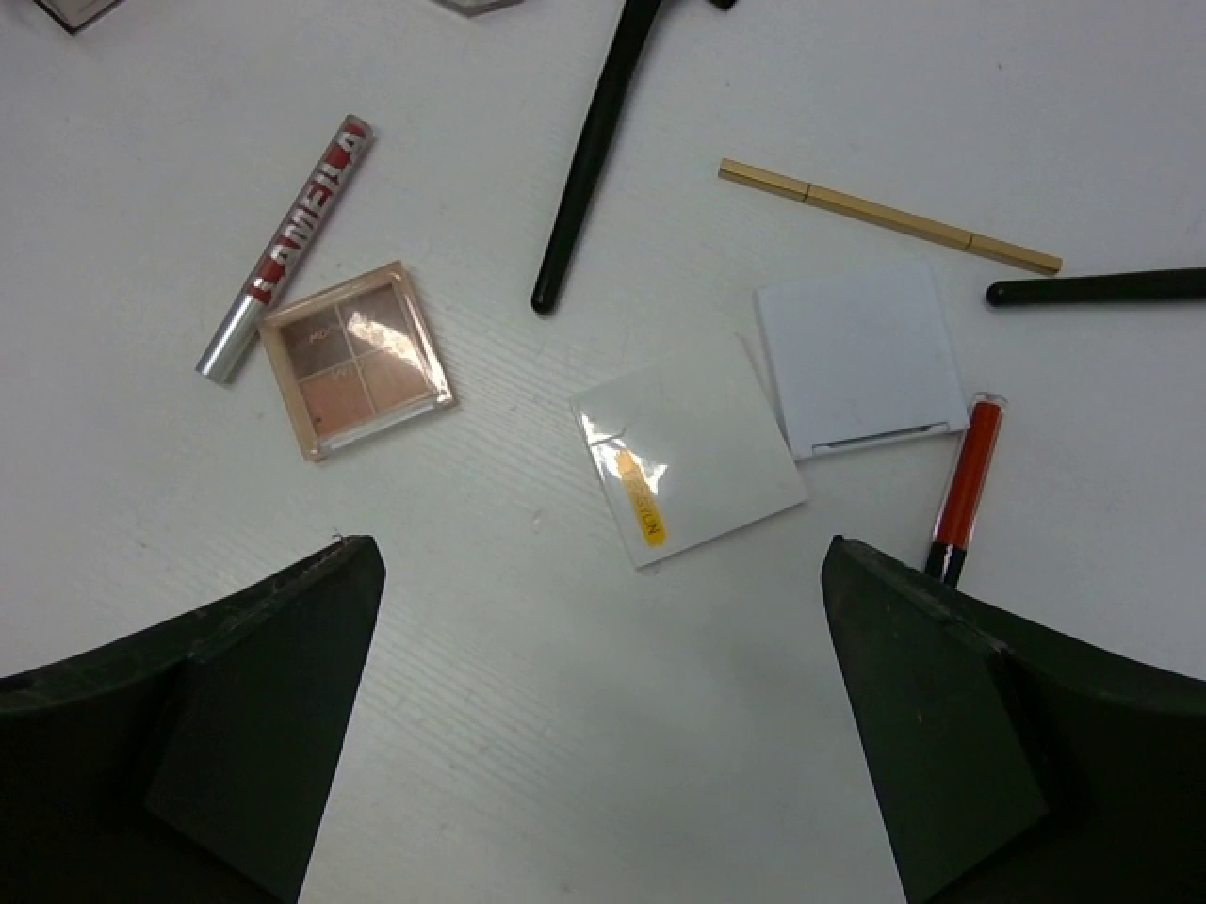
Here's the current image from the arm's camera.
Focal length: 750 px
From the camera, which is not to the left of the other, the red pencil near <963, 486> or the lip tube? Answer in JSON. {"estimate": "the red pencil"}
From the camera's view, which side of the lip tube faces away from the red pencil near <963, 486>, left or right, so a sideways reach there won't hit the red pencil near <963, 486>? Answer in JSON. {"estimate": "left"}
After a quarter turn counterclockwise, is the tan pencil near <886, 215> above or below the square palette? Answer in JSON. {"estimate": "above"}
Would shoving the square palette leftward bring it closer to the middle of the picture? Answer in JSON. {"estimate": "no"}
